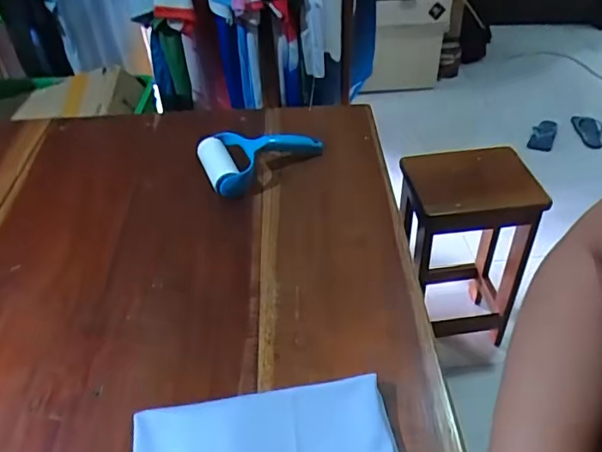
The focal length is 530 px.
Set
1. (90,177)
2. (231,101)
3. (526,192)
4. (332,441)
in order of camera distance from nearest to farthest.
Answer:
(332,441)
(90,177)
(526,192)
(231,101)

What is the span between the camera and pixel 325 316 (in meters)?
0.605

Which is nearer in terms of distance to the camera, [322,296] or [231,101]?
[322,296]

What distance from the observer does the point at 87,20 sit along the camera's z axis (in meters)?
1.445

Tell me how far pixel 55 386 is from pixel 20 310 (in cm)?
13.7

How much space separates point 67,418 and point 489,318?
4.014 feet

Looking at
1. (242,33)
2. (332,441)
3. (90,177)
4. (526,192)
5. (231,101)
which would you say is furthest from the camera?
(231,101)

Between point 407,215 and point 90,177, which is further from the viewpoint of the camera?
point 407,215

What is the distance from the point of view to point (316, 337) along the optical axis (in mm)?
587

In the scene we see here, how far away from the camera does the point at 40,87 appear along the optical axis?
4.402 ft

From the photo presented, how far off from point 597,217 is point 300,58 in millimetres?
1188

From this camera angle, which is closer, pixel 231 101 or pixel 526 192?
pixel 526 192

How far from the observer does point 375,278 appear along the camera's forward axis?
643 millimetres

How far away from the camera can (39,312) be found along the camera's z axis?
63.3cm

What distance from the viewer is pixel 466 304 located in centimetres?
169.0

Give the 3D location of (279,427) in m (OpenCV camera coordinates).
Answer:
(-0.019, 0.183, 0.483)

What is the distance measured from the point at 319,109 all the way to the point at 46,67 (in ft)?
2.993

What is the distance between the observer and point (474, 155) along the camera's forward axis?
1.393 metres

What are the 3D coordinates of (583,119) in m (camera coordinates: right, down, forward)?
(1.308, -0.494, 2.436)

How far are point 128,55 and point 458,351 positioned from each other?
4.370ft

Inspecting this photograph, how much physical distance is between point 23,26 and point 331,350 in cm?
123.0

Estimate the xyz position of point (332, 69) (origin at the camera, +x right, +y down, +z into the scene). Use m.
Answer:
(0.096, -0.470, 1.591)

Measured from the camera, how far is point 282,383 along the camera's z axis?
548 millimetres
